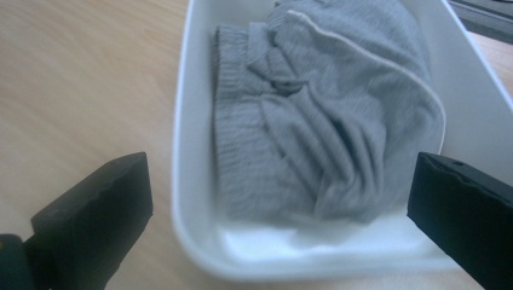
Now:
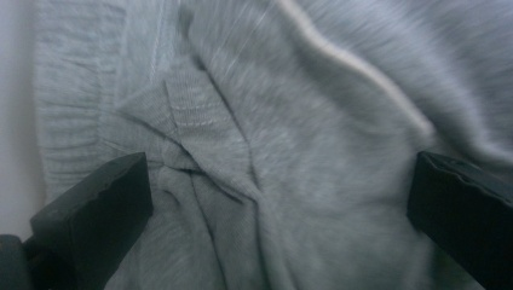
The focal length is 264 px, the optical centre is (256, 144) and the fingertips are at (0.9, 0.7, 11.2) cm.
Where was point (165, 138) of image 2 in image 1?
[264, 79]
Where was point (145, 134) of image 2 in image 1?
[257, 78]
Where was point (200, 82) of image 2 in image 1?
[280, 53]
